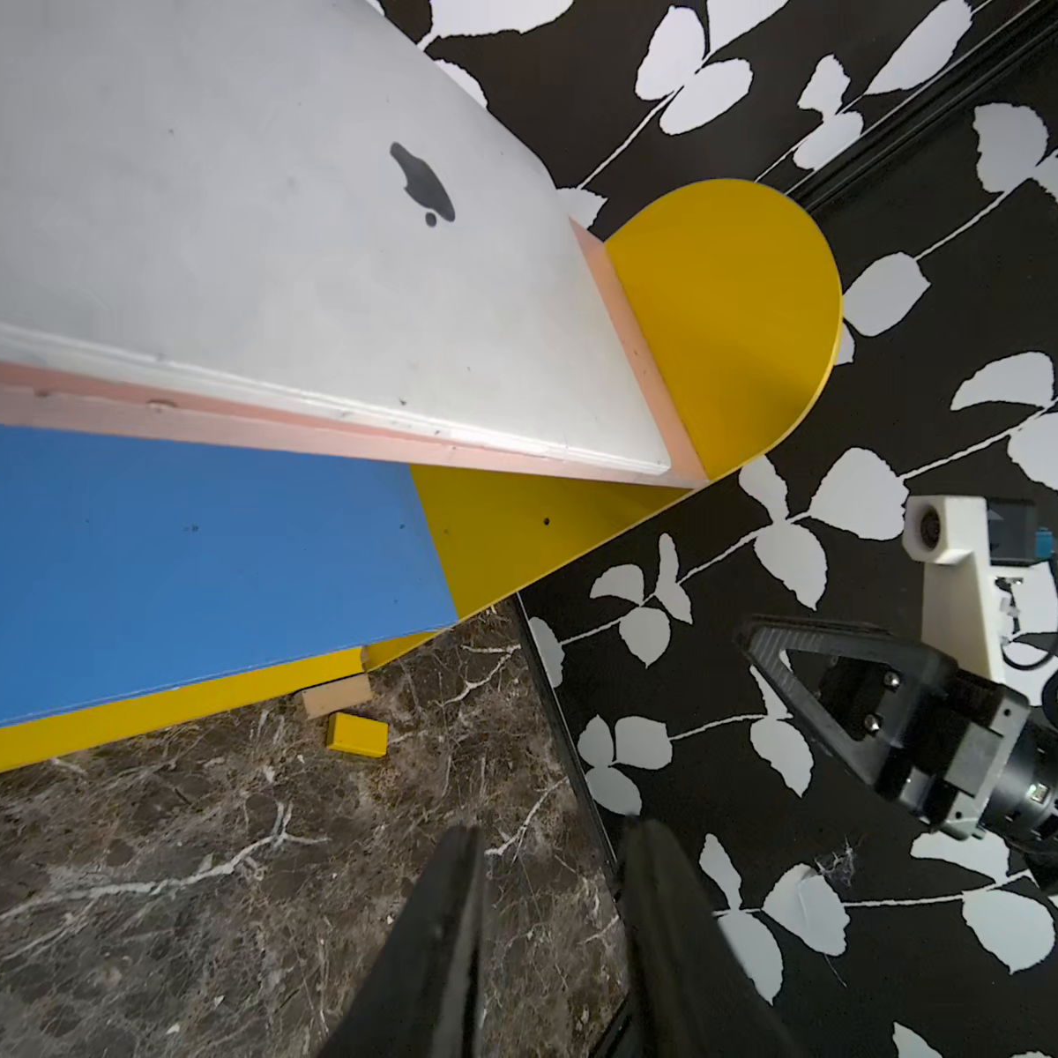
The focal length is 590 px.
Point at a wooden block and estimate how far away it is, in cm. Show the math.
Position in the image: (348, 692)
Opposite edges: (304, 705), (370, 686)
Apparent size = √((370 - 304)² + (705 - 686)²) = 69 px
Actual size ≈ 6.4 cm
Distance = focal length · actual size / apparent size = 590 · 6.4 / 69 = 54.7 cm
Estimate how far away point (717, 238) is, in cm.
42.5
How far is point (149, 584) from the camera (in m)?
0.362
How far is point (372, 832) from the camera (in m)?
0.556
